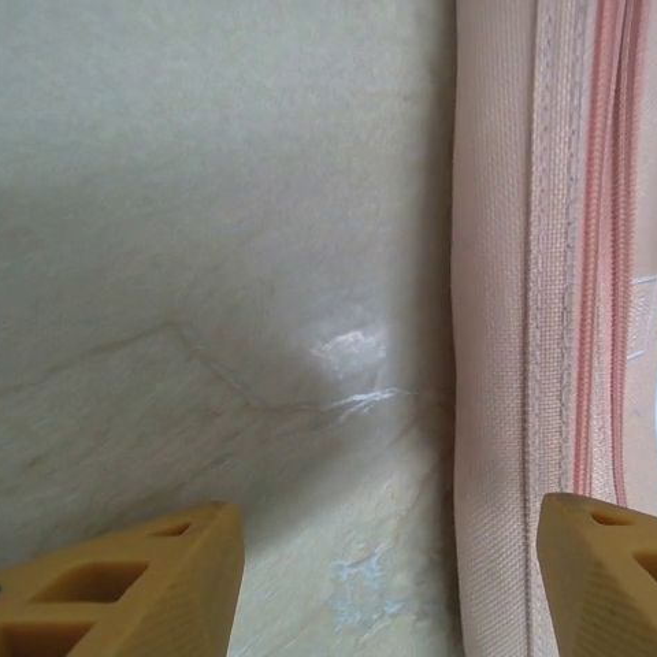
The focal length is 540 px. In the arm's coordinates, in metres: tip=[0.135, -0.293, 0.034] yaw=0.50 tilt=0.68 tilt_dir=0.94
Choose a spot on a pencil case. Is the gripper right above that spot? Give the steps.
Pencil case: pixel (537, 342)
Going straight down, the gripper lands at: (327, 477)
Gap right in the picture ≈ 0.039 m
Gap up in the picture ≈ 0.027 m
Picture right, in the arm's axes = (cos(yaw), sin(yaw)) = (cos(0.50), sin(0.50)) = (0.878, 0.479)
Picture up, in the arm's axes = (-sin(yaw), cos(yaw)) = (-0.479, 0.878)
Move = gap right × picture right + gap up × picture up = 0.039 × (0.878, 0.479) + 0.027 × (-0.479, 0.878) = (0.021, 0.042) m
Goal = tip + move = (0.135, -0.293) + (0.021, 0.042) = (0.156, -0.251) m
Length of the move = √(0.021² + 0.042²) = 0.047 m
Lined up (within 0.02 m)? 0.047 ≥ 0.02, so no
